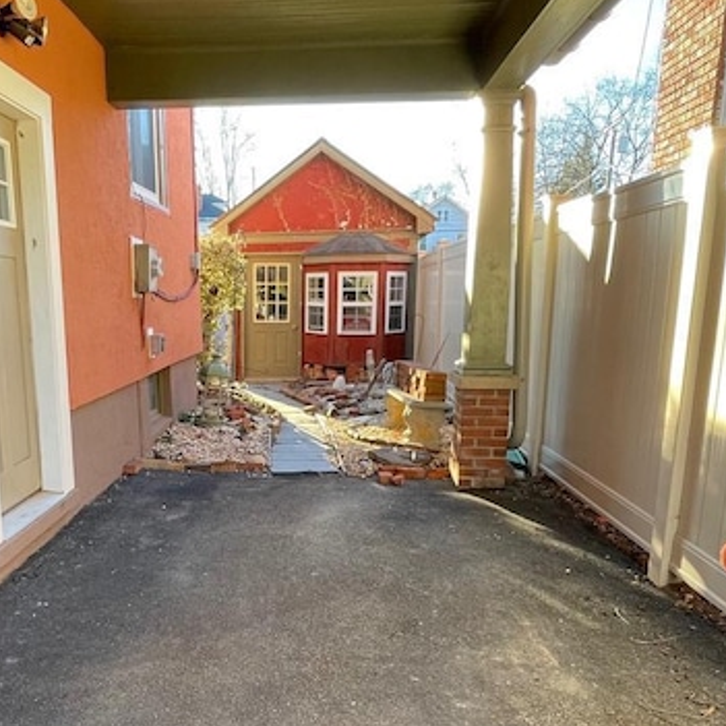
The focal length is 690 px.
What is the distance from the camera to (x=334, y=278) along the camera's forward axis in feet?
46.5

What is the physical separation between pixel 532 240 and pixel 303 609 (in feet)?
11.9

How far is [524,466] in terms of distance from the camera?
5.82 metres

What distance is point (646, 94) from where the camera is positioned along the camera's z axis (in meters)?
18.6

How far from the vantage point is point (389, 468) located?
17.9 ft

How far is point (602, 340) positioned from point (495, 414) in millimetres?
938

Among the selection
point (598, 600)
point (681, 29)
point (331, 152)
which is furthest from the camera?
point (331, 152)

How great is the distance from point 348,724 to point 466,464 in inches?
123

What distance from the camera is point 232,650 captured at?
8.51ft

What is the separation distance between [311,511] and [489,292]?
6.69 feet

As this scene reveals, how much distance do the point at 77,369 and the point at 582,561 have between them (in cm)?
321

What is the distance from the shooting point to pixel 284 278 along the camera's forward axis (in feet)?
49.1

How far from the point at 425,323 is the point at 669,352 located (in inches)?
312

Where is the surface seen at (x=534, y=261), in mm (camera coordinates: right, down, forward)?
(1280, -736, 5764)

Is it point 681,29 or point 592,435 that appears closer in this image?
point 592,435

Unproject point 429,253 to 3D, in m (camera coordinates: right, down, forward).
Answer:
(0.96, -1.65, 11.50)

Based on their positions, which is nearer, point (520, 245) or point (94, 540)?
point (94, 540)

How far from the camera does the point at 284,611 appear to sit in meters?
2.98

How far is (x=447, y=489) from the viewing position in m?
5.13

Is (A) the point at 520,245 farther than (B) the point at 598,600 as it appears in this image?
Yes

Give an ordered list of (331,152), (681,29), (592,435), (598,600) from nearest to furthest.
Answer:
(598,600)
(592,435)
(681,29)
(331,152)

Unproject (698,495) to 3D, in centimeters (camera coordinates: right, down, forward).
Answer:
(151, 63, 338)

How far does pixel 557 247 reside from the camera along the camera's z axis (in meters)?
5.46
